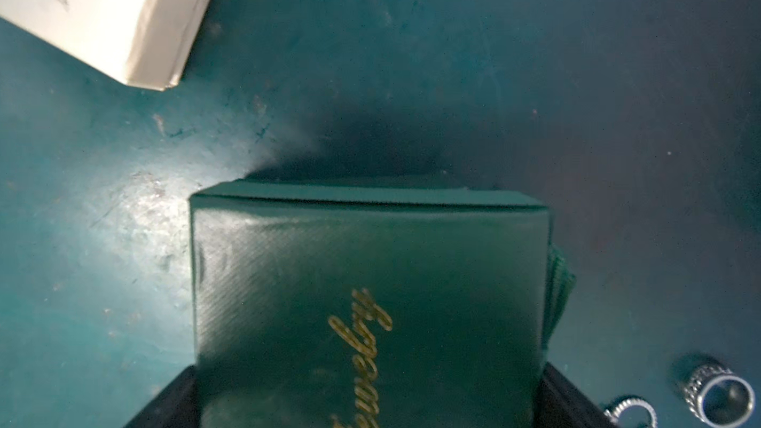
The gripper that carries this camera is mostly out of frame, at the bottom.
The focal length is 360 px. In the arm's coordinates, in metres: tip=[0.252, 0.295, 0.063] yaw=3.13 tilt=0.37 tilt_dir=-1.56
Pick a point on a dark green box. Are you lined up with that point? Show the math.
Dark green box: at (367, 304)
Going straight down, the gripper lands at: (376, 400)
Error right in the picture ≈ -0.002 m
Error up in the picture ≈ 0.027 m
Picture right, in the arm's axes = (cos(yaw), sin(yaw)) = (cos(3.13), sin(3.13)) = (-1.000, 0.012)
Picture up, in the arm's axes = (-sin(yaw), cos(yaw)) = (-0.012, -1.000)
Move = error right × picture right + error up × picture up = -0.002 × (-1.000, 0.012) + 0.027 × (-0.012, -1.000) = (0.002, -0.027) m
Target = tip + move = (0.252, 0.295) + (0.002, -0.027) = (0.254, 0.268) m
Distance to move = √(0.002² + (-0.027)²) = 0.027 m
Lined up (within 0.02 m)? 0.027 ≥ 0.02, so no
